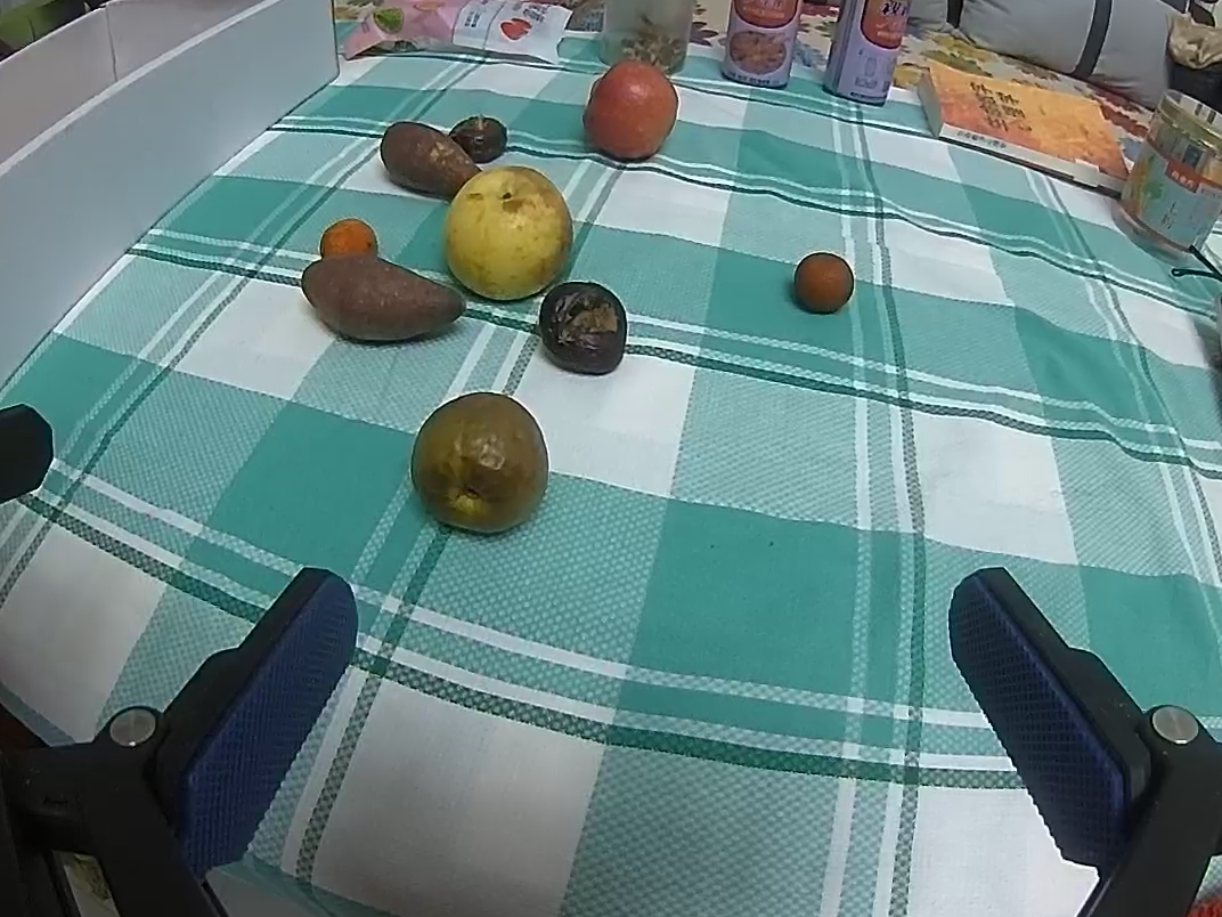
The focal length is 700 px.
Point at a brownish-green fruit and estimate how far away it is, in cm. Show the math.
Location: (477, 459)
Edge pixels: (479, 392), (479, 532)
Size in the image = 532 - 392 = 140 px
True size ~ 4.8 cm
Depth = focal length * true size / size in the image = 700 * 4.8 / 140 = 24.0 cm
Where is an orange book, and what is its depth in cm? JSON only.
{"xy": [1059, 134], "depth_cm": 56.4}
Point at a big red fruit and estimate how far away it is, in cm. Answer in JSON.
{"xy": [628, 119], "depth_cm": 43.2}
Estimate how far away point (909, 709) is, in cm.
20.4
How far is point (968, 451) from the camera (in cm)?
29.3
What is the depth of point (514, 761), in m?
0.184
